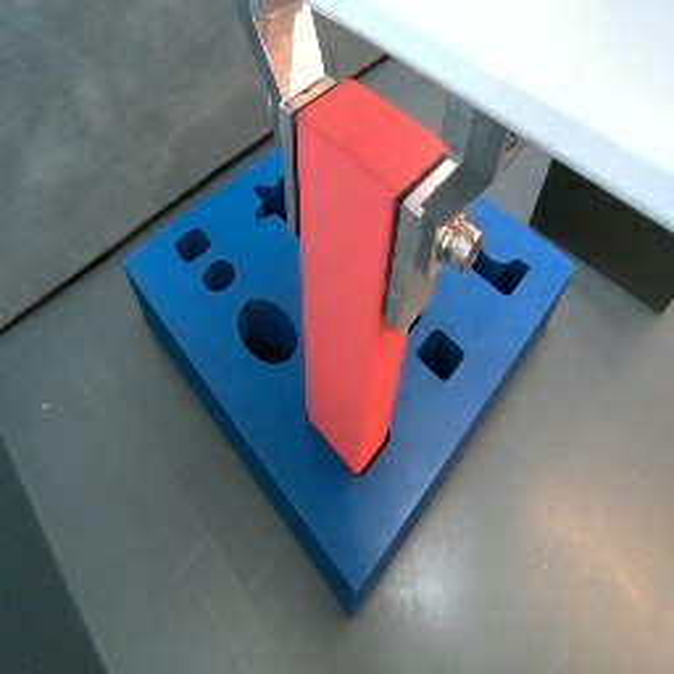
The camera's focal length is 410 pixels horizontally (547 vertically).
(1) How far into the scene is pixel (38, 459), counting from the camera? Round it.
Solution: Approx. 28 cm
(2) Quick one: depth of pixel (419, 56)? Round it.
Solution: Approx. 8 cm
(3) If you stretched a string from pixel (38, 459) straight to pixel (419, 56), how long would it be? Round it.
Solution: Approx. 31 cm
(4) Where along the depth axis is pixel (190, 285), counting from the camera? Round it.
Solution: Approx. 28 cm
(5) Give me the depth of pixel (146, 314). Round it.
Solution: Approx. 31 cm
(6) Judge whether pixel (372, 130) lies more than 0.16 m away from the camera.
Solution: No
